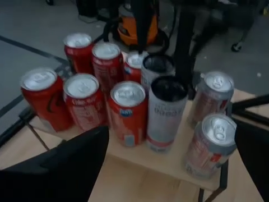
To grasp the silver can located at column 209, row 143, what opening width is needed?
(A) 5.9 centimeters
(B) 3.1 centimeters
(A)
Which is the closer of the two, the shelf located at column 162, row 164 or the silver can located at column 209, row 143?
(A) the shelf
(B) the silver can
(B)
